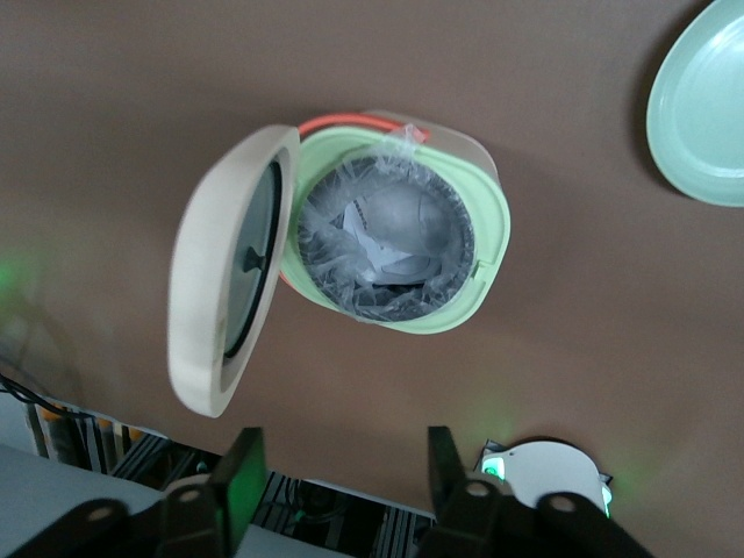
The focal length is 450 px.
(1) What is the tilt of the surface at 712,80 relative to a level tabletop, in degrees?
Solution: 4
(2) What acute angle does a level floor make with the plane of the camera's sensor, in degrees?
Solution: 30
